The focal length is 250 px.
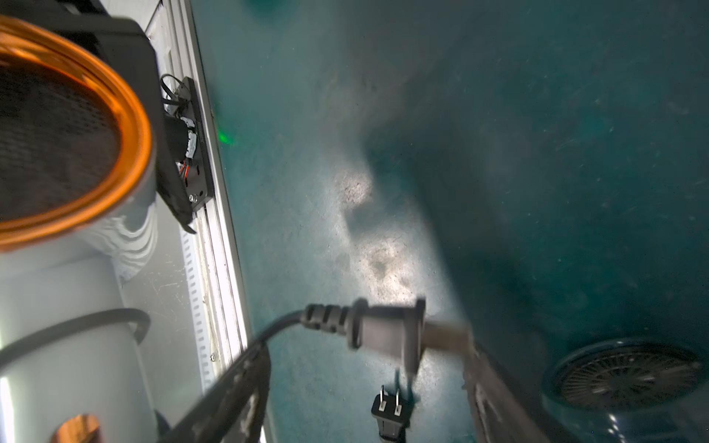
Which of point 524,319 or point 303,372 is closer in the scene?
point 524,319

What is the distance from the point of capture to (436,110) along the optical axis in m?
0.200

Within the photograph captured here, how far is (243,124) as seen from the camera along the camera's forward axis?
1.134ft

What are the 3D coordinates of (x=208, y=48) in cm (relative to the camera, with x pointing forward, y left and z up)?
(40.9, 25.6, 25.7)

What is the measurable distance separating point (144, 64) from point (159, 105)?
1.6cm

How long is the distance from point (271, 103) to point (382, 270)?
0.789ft

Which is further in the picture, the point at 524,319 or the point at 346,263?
the point at 346,263

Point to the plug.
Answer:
[387, 333]

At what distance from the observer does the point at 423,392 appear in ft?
0.645

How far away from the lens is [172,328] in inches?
17.09

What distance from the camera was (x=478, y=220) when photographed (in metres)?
0.180

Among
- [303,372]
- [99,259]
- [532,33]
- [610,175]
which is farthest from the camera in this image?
[303,372]

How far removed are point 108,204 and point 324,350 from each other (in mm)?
220

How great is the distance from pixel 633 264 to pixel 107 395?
243mm

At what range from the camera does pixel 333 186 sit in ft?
0.833

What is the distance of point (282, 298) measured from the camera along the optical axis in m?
0.289

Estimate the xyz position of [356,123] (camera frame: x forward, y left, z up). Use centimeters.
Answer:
(24.1, 0.6, 8.3)

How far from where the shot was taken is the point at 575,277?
151mm
